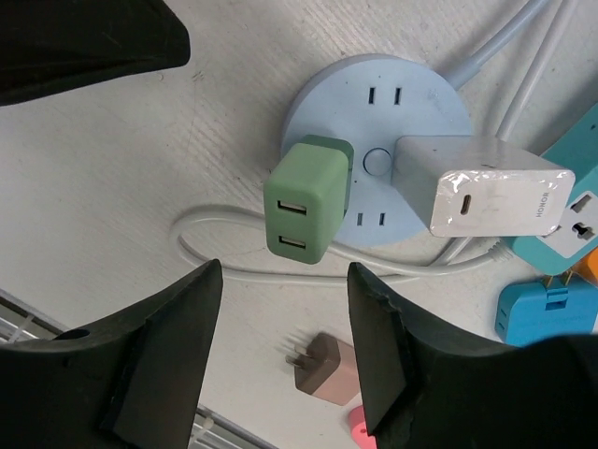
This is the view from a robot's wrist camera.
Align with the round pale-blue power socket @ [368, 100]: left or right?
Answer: Right.
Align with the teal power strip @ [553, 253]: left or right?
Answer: Right.
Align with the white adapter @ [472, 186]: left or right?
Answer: Right.
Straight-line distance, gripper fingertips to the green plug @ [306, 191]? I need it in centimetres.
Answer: 3.4cm.
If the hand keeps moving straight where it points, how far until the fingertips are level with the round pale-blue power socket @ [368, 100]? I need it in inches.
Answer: 3.1in.
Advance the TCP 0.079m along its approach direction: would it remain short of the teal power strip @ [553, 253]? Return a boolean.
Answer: False
